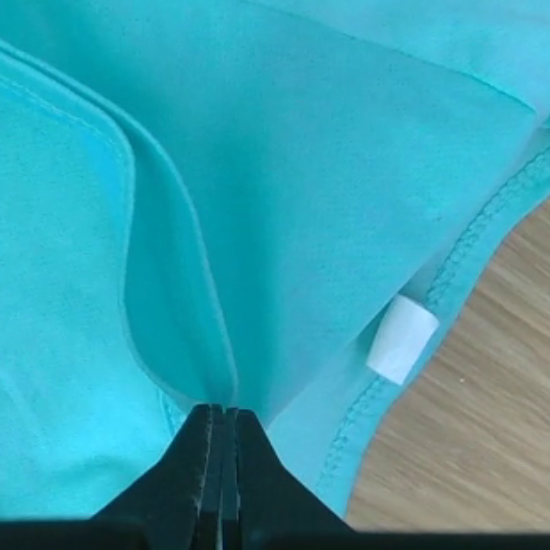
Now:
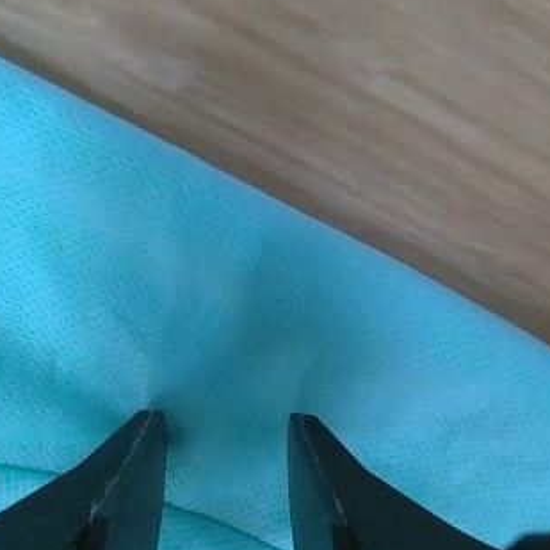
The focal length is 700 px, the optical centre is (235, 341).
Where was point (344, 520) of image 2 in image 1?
on the gripper
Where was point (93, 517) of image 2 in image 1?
on the gripper
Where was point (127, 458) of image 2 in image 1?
on the gripper
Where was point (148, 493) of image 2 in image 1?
on the gripper
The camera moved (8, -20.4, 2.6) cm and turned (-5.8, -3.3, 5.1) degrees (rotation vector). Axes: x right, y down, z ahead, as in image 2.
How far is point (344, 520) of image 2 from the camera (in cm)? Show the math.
In image 1: it moves with the camera, so can't triangulate
Depth: about 8.6 cm
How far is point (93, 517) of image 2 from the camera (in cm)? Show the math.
In image 1: it moves with the camera, so can't triangulate
Depth: about 8.6 cm
